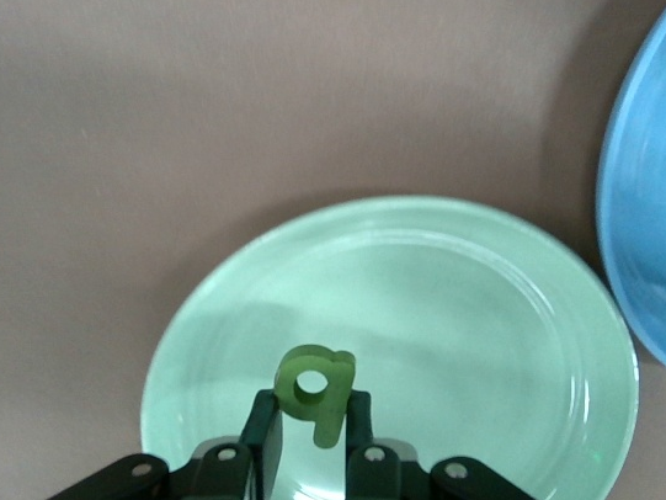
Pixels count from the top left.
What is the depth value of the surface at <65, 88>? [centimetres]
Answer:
The distance between the lens and the surface at <65, 88> is 17 cm.
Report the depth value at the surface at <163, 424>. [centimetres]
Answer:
The camera sees the surface at <163, 424> at a depth of 18 cm.
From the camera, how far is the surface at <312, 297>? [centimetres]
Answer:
The distance from the camera to the surface at <312, 297> is 19 cm.
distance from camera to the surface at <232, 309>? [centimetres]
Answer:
The distance from the camera to the surface at <232, 309> is 18 cm.
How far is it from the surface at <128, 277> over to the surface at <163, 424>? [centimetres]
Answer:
The distance of the surface at <128, 277> from the surface at <163, 424> is about 6 cm.
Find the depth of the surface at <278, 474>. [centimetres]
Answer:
The range from the camera to the surface at <278, 474> is 22 cm.
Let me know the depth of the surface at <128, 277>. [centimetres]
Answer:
Seen from the camera, the surface at <128, 277> lies at a depth of 19 cm.
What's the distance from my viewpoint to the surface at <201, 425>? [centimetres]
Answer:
The depth at the surface at <201, 425> is 20 cm.
